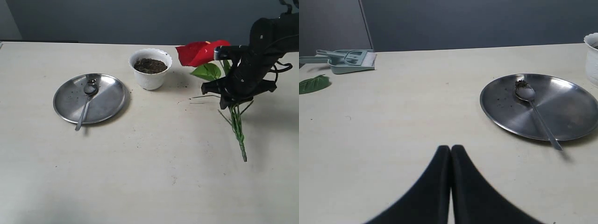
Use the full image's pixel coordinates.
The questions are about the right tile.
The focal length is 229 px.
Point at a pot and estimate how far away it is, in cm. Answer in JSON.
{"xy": [593, 56], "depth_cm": 43.7}
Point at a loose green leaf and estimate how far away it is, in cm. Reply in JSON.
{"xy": [313, 84], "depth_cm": 53.1}
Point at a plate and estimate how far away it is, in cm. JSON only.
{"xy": [570, 107], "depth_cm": 41.0}
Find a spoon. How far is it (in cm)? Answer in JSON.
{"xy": [535, 111], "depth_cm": 40.7}
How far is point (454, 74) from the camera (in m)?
0.552
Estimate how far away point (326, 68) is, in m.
0.616
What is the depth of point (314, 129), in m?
0.410
